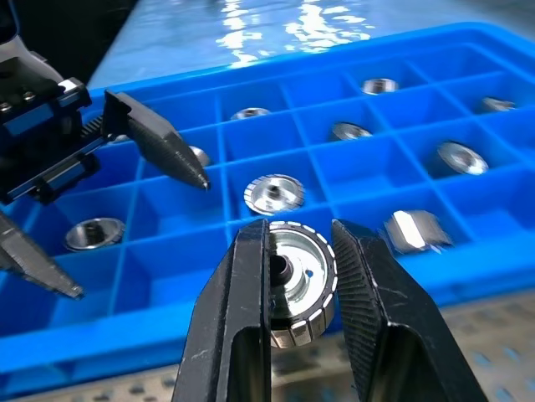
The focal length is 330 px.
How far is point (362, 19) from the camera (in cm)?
47.4
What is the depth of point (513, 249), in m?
0.121
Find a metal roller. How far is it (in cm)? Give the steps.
Location: (296, 283)
Opposite edges: (303, 224), (304, 345)
Apparent size = √((304 − 303)² + (345 − 224)²) = 121 px
Physical size ≈ 3.6 cm
Distance from the camera = focal length × physical size / apparent size = 330 × 3.6 / 121 = 9.8 cm
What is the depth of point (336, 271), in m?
0.095
